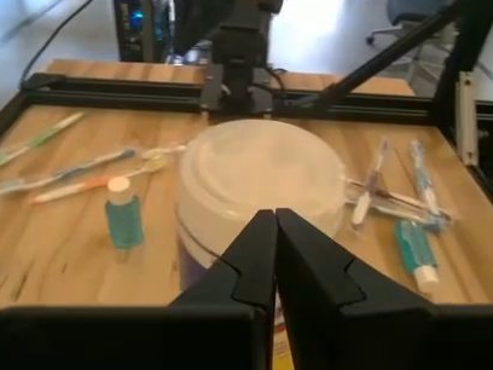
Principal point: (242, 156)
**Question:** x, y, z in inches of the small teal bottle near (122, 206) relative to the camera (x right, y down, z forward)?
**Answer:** (-4.8, 2.0, 15.8)

